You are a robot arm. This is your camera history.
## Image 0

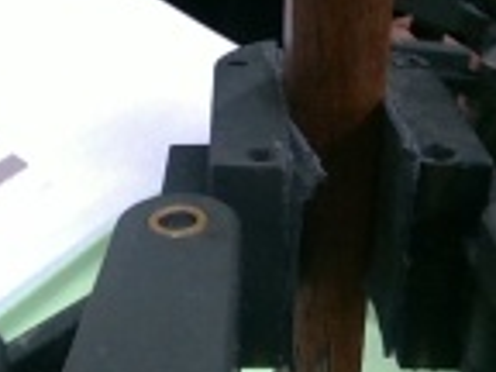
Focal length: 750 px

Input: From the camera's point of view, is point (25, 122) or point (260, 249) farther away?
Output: Point (25, 122)
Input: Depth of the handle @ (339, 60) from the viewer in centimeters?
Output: 8.9 cm
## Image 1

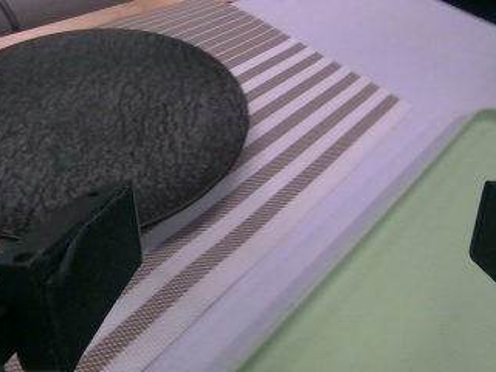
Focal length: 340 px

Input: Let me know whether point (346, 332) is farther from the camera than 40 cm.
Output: No
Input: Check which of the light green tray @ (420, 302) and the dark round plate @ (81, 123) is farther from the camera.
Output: The dark round plate
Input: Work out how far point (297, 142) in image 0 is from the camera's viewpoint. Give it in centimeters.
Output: 9.0 cm
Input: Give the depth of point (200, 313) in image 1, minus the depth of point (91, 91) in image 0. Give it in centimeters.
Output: -27.3 cm
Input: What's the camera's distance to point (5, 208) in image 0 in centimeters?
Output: 34.9 cm
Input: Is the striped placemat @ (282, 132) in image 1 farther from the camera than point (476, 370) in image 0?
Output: Yes
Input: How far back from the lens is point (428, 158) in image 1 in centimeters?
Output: 26.8 cm
